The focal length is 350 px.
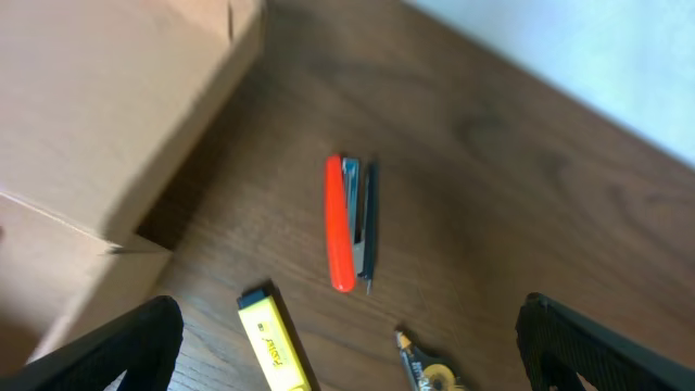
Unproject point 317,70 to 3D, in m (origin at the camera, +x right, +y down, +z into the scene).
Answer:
(-0.023, -0.106, 0.301)

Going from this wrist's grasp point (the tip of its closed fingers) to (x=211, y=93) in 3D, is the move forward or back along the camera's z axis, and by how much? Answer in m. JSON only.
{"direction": "forward", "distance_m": 0.090}

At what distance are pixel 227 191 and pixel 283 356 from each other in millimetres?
128

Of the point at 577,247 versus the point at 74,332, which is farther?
the point at 577,247

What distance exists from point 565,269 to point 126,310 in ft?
1.149

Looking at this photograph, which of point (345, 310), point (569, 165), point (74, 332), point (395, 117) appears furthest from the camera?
point (569, 165)

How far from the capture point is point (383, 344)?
27.6 cm

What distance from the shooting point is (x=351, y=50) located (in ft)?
1.019

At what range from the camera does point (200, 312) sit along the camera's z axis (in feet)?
0.835

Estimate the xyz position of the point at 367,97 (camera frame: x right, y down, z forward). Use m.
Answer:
(0.020, -0.084, 0.306)

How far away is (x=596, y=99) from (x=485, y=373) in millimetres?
282

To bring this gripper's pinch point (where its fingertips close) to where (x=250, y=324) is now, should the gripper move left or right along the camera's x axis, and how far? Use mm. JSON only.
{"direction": "left", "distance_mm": 66}

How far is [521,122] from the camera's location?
33.3 centimetres

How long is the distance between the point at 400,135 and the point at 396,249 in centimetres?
9.8

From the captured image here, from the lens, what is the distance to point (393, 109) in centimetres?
30.9

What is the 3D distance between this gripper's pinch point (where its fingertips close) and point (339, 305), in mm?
187

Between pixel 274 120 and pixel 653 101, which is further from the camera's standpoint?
pixel 653 101

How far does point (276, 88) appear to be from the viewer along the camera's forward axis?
0.292m

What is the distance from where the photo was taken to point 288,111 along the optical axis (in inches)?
11.44

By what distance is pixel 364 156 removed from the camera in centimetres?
29.7

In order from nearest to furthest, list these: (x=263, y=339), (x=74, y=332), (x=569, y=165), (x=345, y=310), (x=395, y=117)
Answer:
(x=74, y=332)
(x=263, y=339)
(x=345, y=310)
(x=395, y=117)
(x=569, y=165)

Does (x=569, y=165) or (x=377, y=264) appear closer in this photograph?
(x=377, y=264)

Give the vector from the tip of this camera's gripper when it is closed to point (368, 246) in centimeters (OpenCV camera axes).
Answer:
(1.9, 0.5, 17.6)

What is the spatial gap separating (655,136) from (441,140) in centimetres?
23.5

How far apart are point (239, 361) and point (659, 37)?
0.403 meters

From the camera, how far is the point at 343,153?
0.294 metres

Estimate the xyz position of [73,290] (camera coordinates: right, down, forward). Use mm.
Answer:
(-187, 67, 241)
